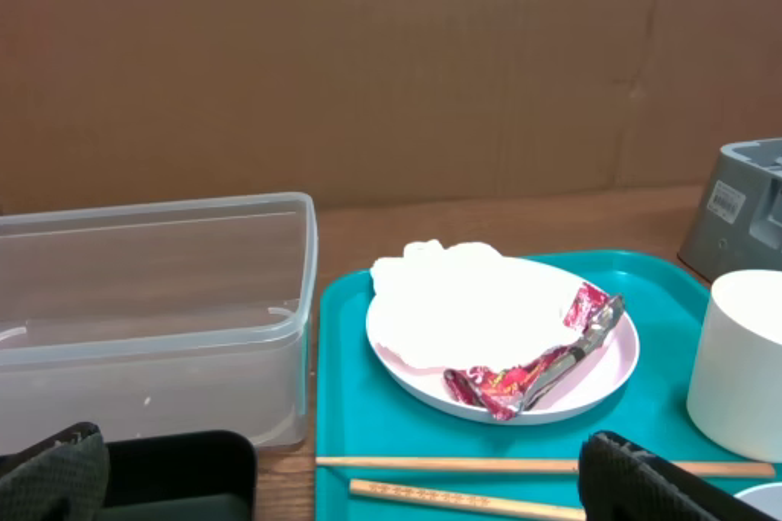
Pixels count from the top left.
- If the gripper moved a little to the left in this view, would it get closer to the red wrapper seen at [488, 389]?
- no
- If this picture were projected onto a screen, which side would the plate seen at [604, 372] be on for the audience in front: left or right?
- right
